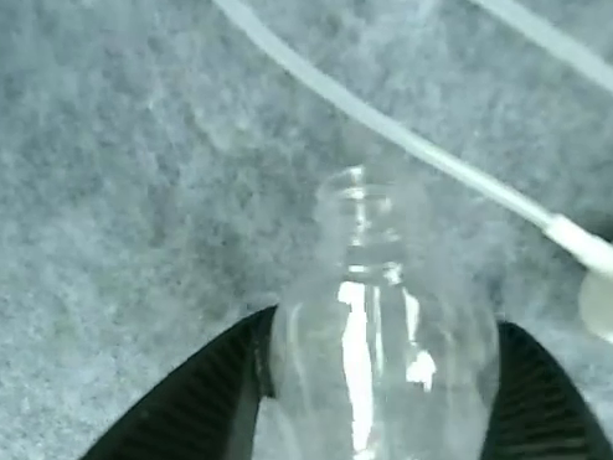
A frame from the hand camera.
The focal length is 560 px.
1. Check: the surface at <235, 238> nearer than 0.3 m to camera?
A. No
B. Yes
B.
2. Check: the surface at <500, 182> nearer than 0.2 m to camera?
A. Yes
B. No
A.
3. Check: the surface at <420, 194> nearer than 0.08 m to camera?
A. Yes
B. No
B.
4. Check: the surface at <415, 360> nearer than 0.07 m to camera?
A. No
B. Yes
A.
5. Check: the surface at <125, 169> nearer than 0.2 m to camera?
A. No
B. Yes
B.
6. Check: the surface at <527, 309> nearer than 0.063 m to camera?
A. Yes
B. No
B.
